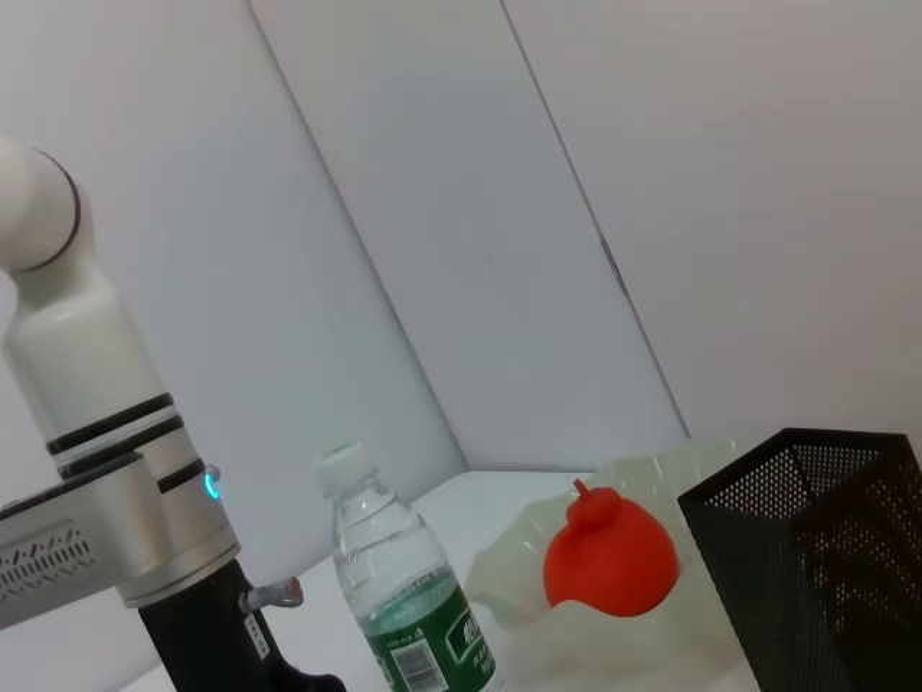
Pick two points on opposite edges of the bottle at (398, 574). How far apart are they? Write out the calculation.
Real span ~ 5.8 cm
Opposite edges: (347, 600), (444, 552)
Span in the image = sqrt((444 - 347)**2 + (600 - 552)**2) = 108 px
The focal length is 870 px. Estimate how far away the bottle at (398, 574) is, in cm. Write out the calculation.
Depth = focal length * real span / span in the image = 870 * 5.8 / 108 = 46.7 cm
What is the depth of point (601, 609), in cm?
52.1
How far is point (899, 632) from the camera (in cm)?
34.9
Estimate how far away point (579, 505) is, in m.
0.55
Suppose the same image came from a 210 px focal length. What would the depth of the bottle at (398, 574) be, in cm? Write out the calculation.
Depth = focal length * real span / span in the image = 210 * 5.8 / 108 = 11.3 cm
